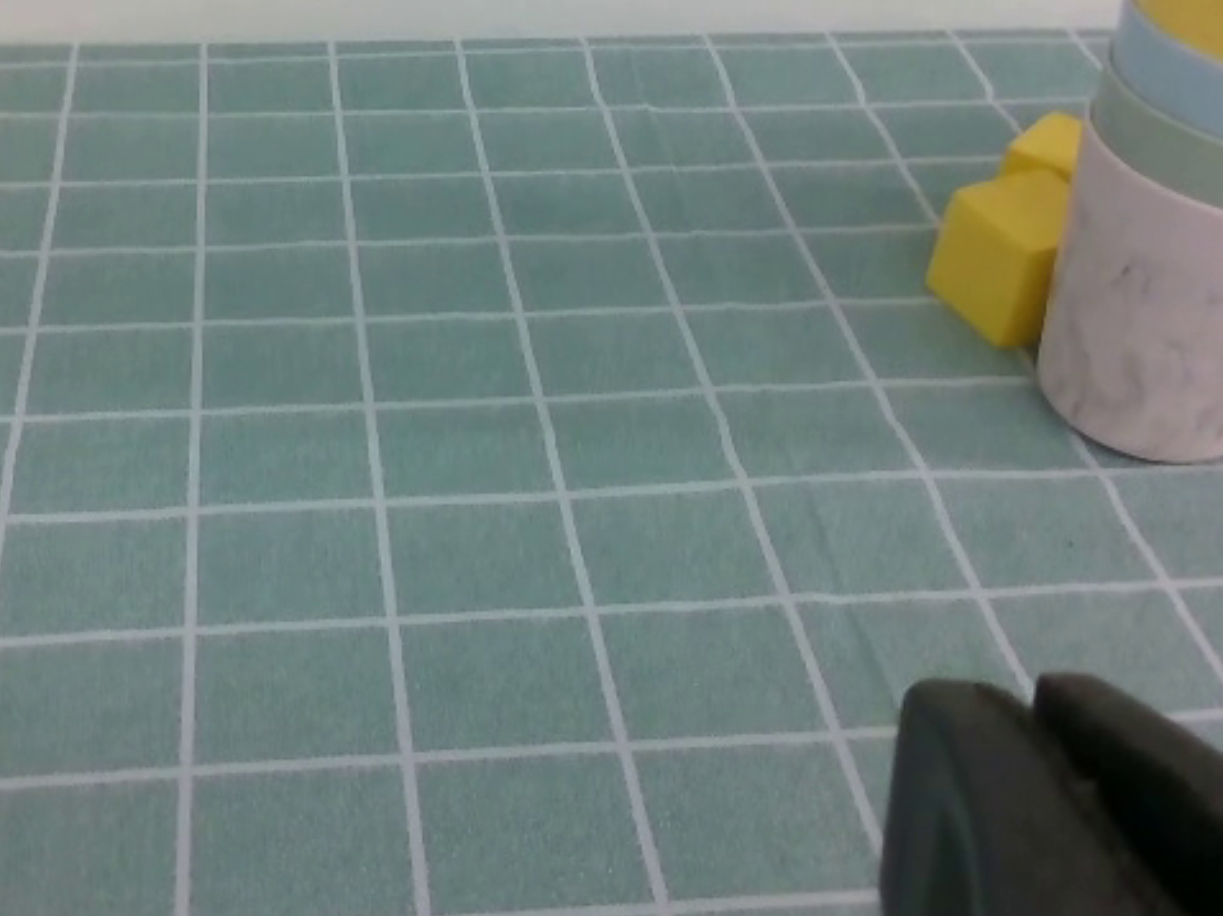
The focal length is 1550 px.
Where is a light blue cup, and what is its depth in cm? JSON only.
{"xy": [1175, 80], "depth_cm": 37.0}
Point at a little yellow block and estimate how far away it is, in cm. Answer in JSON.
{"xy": [999, 234], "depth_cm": 46.4}
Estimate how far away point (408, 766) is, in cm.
34.5
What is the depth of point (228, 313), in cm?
47.8
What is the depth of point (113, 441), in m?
0.429
